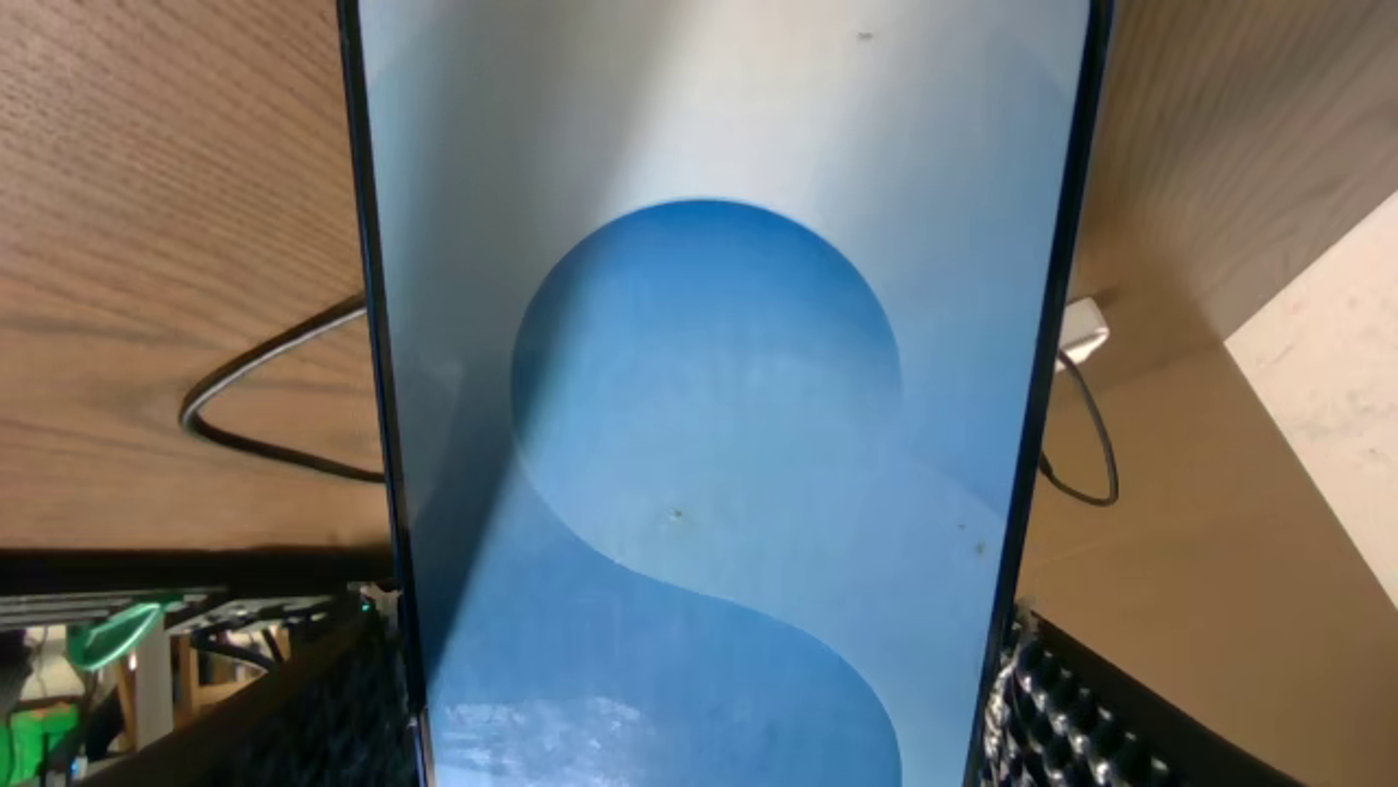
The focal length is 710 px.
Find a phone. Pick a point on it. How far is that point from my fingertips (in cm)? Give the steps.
Where the fingertips would meet: pixel (698, 645), depth: about 9.5 cm
Phone: pixel (721, 204), depth: about 7.1 cm
Ahead = object depth - fingertip depth = 7.1 - 9.5 = -2.4 cm
Right of the fingertips: about 0.3 cm
Down from the fingertips: about -5.3 cm
Distance = sqrt(ahead^2 + right^2 + down^2) = sqrt((-2.4)^2 + 0.3^2 + (-5.3)^2) = 5.8 cm
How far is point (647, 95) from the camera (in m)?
0.068
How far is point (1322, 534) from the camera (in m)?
0.732
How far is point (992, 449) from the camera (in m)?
0.080
